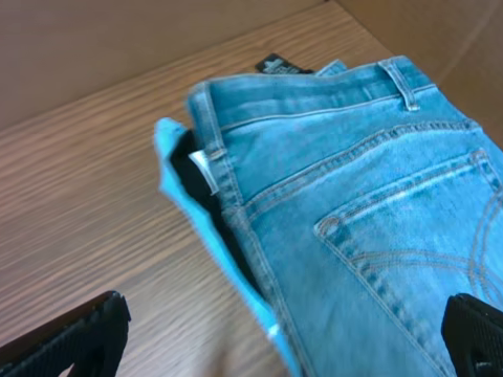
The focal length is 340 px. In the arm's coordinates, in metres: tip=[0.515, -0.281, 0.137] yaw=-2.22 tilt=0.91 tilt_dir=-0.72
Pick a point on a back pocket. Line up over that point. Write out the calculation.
Back pocket: at (431, 239)
Going straight down, the gripper lands at: (264, 340)
Offset right in the image ≈ 0.100 m
Offset up in the image ≈ 0.057 m
Image right, in the arm's axes = (cos(yaw), sin(yaw)) = (cos(-2.22), sin(-2.22)) = (-0.605, -0.797)
Image up, in the arm's axes = (-sin(yaw), cos(yaw)) = (0.797, -0.605)
Move = offset right · image right + offset up · image up = 0.100 · (-0.605, -0.797) + 0.057 · (0.797, -0.605) = (-0.015, -0.114) m
Goal = tip + move = (0.515, -0.281) + (-0.015, -0.114) = (0.500, -0.395) m
Length of the move = √((-0.015)² + (-0.114)²) = 0.115 m
Lined up to begin with (within 0.02 m)? 0.115 ≥ 0.02, so no
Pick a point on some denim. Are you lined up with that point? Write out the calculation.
Denim: at (387, 215)
Going straight down, the gripper lands at: (264, 340)
Offset right in the image ≈ 0.074 m
Offset up in the image ≈ 0.073 m
Image right, in the arm's axes = (cos(yaw), sin(yaw)) = (cos(-2.22), sin(-2.22)) = (-0.605, -0.797)
Image up, in the arm's axes = (-sin(yaw), cos(yaw)) = (0.797, -0.605)
Move = offset right · image right + offset up · image up = 0.074 · (-0.605, -0.797) + 0.073 · (0.797, -0.605) = (0.013, -0.103) m
Goal = tip + move = (0.515, -0.281) + (0.013, -0.103) = (0.528, -0.384) m
Length of the move = √(0.013² + (-0.103)²) = 0.104 m
Lined up (within 0.02 m)? 0.104 ≥ 0.02, so no
